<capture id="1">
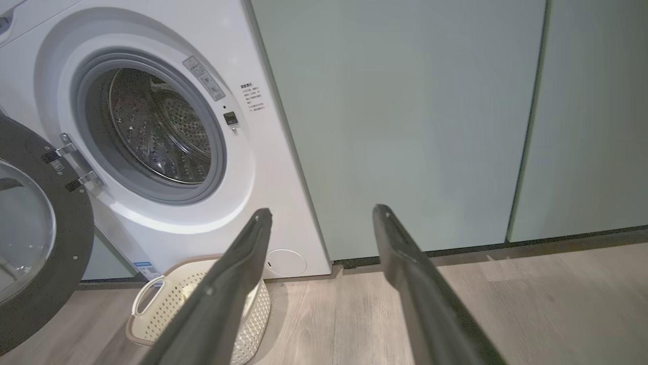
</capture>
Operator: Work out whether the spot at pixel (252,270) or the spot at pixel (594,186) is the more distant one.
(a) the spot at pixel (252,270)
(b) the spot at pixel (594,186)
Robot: b
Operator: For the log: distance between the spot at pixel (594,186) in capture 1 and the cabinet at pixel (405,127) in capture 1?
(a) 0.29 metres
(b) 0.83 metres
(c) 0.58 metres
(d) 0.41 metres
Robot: d
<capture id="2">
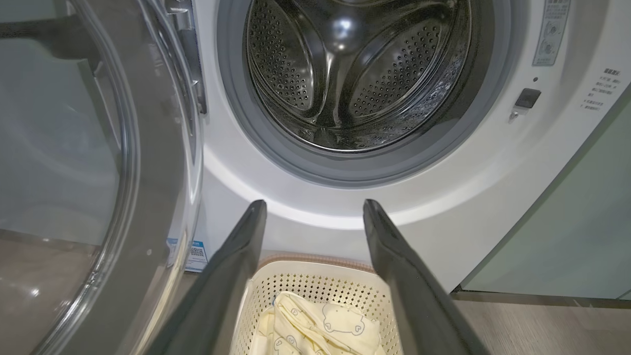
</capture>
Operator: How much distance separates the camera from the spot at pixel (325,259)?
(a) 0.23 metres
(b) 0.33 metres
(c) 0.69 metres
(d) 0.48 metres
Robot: d
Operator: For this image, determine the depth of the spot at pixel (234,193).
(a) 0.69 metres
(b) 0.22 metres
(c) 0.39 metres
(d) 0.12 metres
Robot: c
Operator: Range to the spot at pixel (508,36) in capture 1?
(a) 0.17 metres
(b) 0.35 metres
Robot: b
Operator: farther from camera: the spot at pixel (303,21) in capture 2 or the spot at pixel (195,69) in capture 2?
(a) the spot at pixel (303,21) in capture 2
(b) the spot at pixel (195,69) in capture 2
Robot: a
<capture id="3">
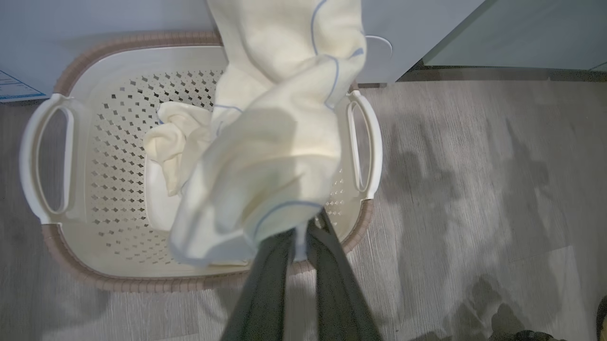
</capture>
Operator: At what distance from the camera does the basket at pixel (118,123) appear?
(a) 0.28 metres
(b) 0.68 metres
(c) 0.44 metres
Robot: a
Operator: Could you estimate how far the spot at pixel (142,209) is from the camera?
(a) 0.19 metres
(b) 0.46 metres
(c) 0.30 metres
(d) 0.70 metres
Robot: c
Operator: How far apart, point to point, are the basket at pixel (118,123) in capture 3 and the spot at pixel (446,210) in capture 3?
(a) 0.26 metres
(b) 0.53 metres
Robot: b
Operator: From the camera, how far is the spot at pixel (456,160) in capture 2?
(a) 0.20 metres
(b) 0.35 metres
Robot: b
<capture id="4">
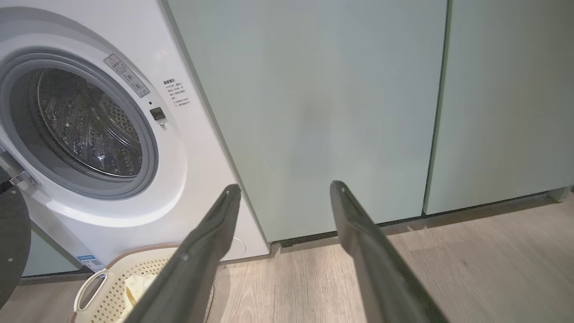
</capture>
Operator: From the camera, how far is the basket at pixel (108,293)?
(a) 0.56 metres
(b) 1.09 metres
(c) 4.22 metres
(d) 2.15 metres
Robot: a
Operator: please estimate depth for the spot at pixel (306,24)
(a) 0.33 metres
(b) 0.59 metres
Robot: a
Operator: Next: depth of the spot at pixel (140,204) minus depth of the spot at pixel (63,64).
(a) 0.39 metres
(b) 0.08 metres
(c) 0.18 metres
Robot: c
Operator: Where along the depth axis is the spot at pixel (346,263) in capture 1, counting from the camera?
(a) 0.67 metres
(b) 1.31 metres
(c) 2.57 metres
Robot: a
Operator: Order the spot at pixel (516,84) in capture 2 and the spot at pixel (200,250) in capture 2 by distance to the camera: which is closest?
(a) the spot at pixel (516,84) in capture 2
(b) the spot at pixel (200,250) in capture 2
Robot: a
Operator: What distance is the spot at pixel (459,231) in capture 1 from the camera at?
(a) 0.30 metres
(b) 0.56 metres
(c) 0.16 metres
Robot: b
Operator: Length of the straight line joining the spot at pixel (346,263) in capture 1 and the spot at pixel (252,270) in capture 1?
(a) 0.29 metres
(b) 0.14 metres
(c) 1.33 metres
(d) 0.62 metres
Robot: d
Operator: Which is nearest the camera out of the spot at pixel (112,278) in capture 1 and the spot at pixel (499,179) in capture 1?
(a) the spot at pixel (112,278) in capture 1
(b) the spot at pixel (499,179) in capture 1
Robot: b
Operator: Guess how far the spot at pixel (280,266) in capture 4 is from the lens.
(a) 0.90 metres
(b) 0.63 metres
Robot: b
